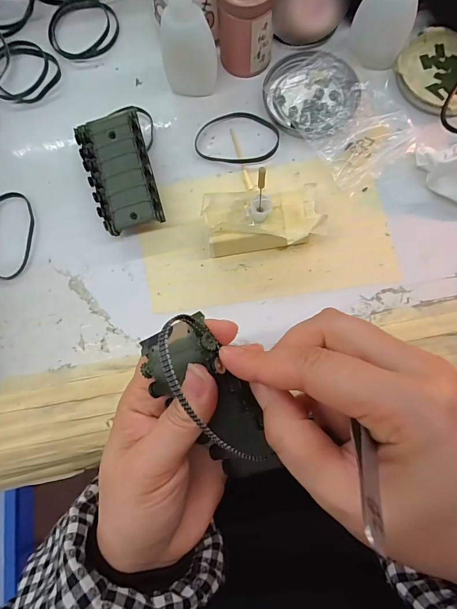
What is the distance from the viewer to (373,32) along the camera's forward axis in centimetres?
29.3

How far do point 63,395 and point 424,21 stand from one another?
0.433m

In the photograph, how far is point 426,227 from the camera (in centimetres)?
28.9

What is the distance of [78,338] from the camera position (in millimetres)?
283

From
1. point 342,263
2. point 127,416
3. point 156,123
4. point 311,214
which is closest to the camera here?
point 127,416

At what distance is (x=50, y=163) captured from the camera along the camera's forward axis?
1.026 feet

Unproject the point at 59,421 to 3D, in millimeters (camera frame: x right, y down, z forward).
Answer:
(-121, 84, 263)

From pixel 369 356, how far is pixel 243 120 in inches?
9.79

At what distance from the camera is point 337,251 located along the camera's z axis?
11.40 inches

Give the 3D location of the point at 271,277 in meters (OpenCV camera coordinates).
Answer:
(0.033, -0.021, 0.286)

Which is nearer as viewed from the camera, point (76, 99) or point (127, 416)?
point (127, 416)

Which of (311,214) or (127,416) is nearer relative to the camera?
(127,416)

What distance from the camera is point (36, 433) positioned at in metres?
0.261

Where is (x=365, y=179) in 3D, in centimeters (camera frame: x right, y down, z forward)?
(11.0, -10.0, 29.5)

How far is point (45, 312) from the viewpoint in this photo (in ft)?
0.944

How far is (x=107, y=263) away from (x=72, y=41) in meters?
0.212

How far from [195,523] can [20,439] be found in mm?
148

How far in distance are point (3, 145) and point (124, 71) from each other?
125 mm

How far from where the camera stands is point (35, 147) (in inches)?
12.45

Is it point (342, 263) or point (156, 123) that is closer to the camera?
point (342, 263)

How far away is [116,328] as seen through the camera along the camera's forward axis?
28.4cm

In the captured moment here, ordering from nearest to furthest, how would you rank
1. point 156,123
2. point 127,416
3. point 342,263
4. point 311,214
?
1. point 127,416
2. point 311,214
3. point 342,263
4. point 156,123

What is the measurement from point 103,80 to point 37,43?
2.60 inches
